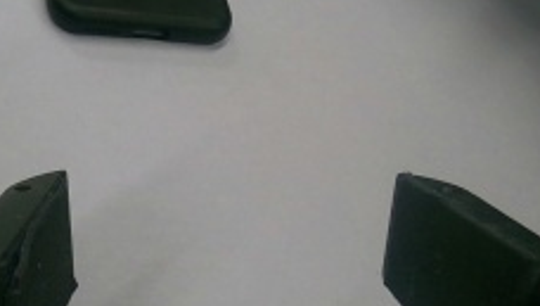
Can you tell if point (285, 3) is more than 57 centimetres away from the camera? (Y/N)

N

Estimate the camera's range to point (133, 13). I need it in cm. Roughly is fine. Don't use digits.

Twenty centimetres

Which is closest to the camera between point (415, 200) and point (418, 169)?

Point (415, 200)

